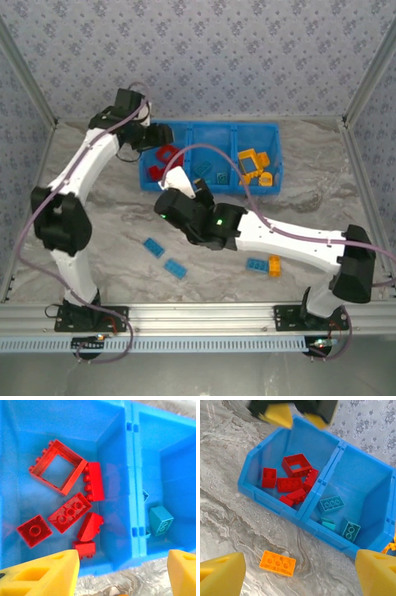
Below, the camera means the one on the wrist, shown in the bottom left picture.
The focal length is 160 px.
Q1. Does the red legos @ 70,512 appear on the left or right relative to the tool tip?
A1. left

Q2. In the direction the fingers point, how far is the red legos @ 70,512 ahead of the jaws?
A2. approx. 14.6 cm

